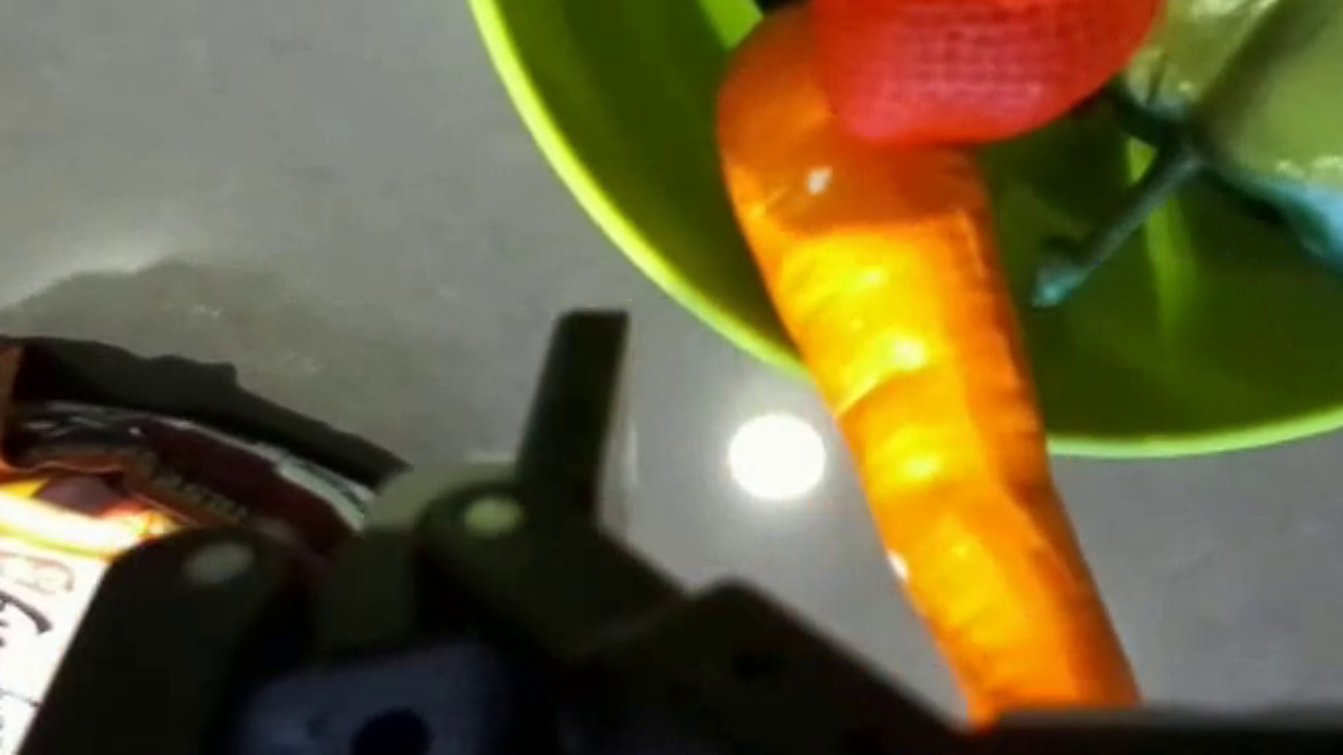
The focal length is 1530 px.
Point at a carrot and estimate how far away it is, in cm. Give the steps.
Position in the image: (862, 218)
Endpoints: (832, 409), (1017, 331)
Size in the image = √((1017 - 832)² + (409 - 331)²) = 201 px
Actual size ≈ 2.7 cm
Distance from the camera = focal length × actual size / size in the image = 1530 × 2.7 / 201 = 20.6 cm
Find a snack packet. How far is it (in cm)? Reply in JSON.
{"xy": [44, 469], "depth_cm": 30.7}
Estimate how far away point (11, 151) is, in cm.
32.4
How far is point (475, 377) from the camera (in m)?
0.340
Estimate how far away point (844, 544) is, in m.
0.354
